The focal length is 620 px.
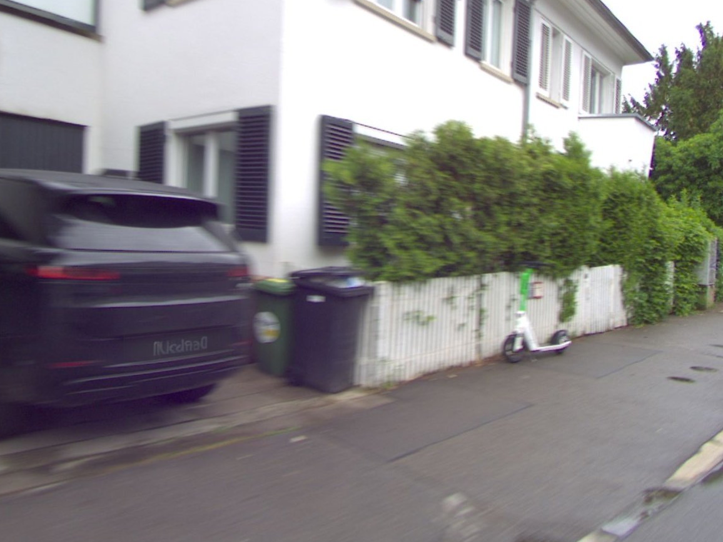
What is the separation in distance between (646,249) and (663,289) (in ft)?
3.59

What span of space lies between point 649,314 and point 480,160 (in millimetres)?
6177

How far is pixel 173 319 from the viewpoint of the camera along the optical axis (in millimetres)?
3823

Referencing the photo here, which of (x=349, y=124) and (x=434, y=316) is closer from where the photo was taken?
(x=434, y=316)

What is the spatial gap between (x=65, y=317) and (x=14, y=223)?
0.81m

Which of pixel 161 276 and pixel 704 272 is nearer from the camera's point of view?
pixel 161 276

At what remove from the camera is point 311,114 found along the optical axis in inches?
285

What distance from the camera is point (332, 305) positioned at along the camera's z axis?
5.69 meters

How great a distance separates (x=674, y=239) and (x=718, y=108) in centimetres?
1372

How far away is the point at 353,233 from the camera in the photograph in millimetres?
6351

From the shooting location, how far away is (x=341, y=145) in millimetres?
7047

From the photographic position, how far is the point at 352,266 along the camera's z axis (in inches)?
254

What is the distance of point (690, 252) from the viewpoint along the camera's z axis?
13.2m

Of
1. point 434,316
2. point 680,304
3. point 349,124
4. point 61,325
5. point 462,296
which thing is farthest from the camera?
point 680,304

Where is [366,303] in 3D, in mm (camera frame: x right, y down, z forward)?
(35, 304, 6191)

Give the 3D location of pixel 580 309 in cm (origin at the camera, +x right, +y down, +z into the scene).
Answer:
(311, 53, 953)

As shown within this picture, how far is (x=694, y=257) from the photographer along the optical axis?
528 inches

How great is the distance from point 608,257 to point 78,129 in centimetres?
868

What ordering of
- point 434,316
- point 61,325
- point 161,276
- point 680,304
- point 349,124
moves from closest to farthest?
point 61,325, point 161,276, point 434,316, point 349,124, point 680,304

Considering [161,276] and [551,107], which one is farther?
[551,107]

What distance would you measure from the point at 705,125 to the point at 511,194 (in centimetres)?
1879

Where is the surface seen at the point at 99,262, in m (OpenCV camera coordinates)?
(-1.56, -0.05, 3.53)

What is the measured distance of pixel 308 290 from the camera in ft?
19.1
